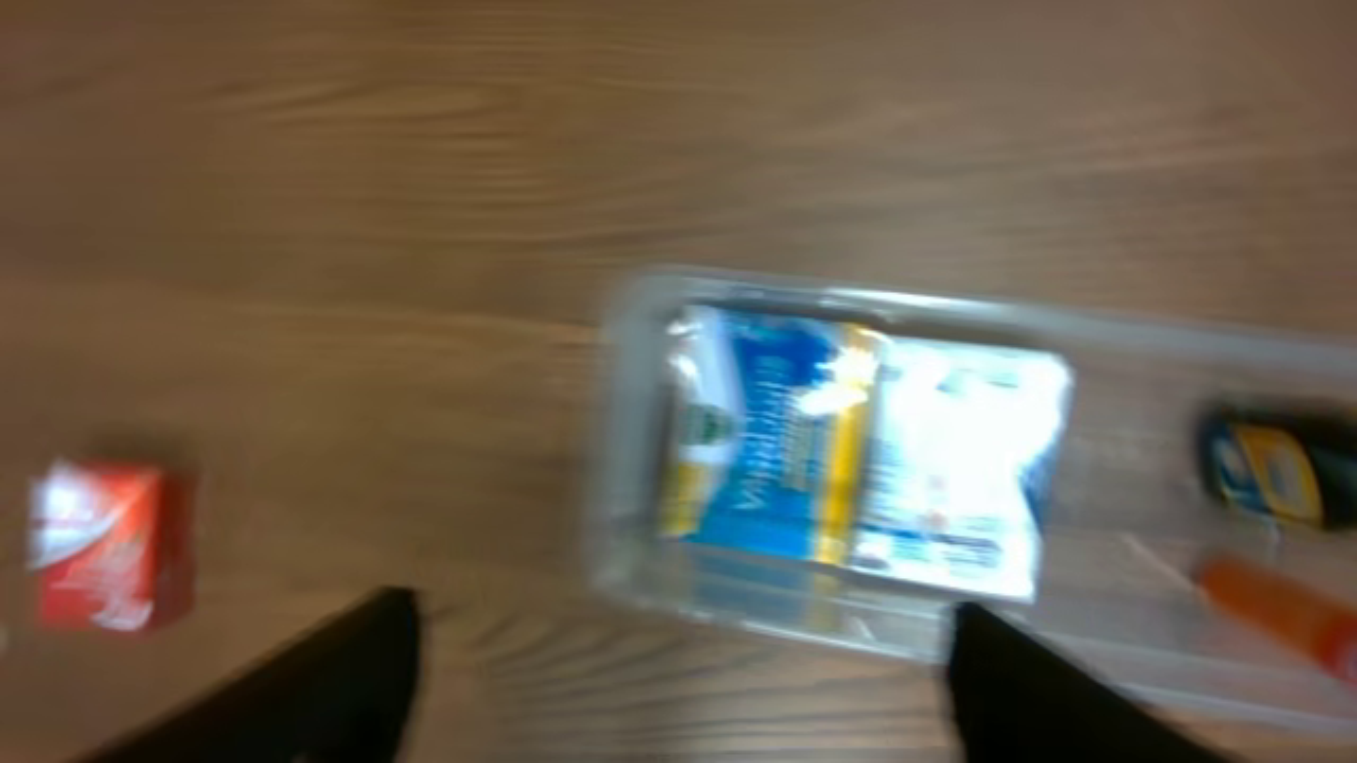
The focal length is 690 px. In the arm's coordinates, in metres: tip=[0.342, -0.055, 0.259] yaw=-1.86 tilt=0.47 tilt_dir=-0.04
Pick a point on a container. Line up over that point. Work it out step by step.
Container: at (1118, 613)
Going straight down, the gripper lands at: (739, 453)
Error right in the image ≈ 0.184 m
Error up in the image ≈ -0.079 m
Image right, in the arm's axes = (cos(yaw), sin(yaw)) = (cos(-1.86), sin(-1.86)) = (-0.285, -0.958)
Image up, in the arm's axes = (-sin(yaw), cos(yaw)) = (0.958, -0.285)
Move = error right * image right + error up * image up = 0.184 * (-0.285, -0.958) + (-0.079) * (0.958, -0.285) = (-0.128, -0.154) m
Target = tip + move = (0.342, -0.055) + (-0.128, -0.154) = (0.214, -0.209) m
Distance to move = sqrt((-0.128)^2 + (-0.154)^2) = 0.200 m
Already lined up (within 0.02 m)? 0.200 >= 0.02, so no
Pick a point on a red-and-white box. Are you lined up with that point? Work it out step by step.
Red-and-white box: at (111, 547)
Going straight down, the gripper lands at: (739, 453)
Error right in the image ≈ -0.346 m
Error up in the image ≈ -0.061 m
Image right, in the arm's axes = (cos(yaw), sin(yaw)) = (cos(-1.86), sin(-1.86)) = (-0.285, -0.958)
Image up, in the arm's axes = (-sin(yaw), cos(yaw)) = (0.958, -0.285)
Move = error right * image right + error up * image up = -0.346 * (-0.285, -0.958) + (-0.061) * (0.958, -0.285) = (0.040, 0.349) m
Target = tip + move = (0.342, -0.055) + (0.040, 0.349) = (0.382, 0.294) m
Distance to move = sqrt(0.040^2 + 0.349^2) = 0.351 m
Lined up (within 0.02 m)? 0.351 >= 0.02, so no
